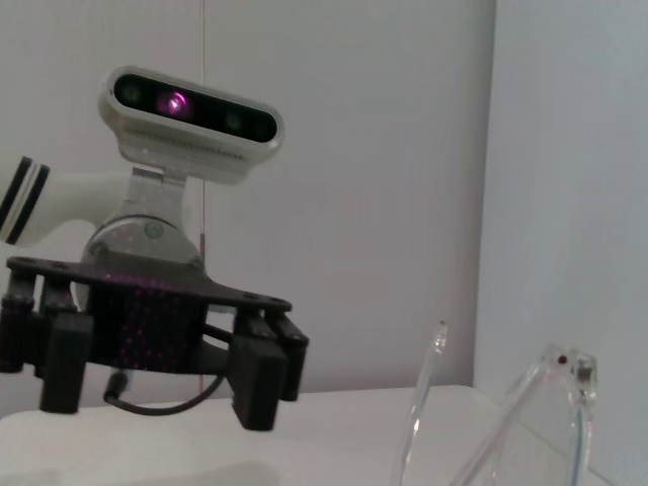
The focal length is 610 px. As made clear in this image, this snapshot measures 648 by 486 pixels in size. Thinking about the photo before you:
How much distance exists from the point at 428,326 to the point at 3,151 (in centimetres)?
56.8

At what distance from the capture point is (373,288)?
82.2cm

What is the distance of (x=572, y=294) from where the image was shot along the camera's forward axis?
657 mm

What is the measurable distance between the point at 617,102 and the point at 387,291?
0.365m

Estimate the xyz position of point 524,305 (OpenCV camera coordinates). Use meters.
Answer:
(0.233, 0.073, 0.739)

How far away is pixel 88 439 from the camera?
2.147 feet

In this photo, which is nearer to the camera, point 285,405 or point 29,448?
point 29,448

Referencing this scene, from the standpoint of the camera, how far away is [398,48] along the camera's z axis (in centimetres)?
77.2

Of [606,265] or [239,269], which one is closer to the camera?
[606,265]

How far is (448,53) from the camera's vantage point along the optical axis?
2.586 ft

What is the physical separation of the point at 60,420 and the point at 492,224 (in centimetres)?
57.1

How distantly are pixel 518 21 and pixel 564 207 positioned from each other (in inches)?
9.48

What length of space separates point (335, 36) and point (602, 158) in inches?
13.44

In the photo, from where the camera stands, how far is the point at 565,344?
2.194 feet

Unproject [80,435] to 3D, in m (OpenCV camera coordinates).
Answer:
(-0.267, 0.205, 0.661)

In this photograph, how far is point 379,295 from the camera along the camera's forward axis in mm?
826

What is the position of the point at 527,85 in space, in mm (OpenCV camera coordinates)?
(232, -188, 730)

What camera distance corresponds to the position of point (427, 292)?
2.760 ft

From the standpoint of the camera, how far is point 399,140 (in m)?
0.794

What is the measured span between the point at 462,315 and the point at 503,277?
101 millimetres
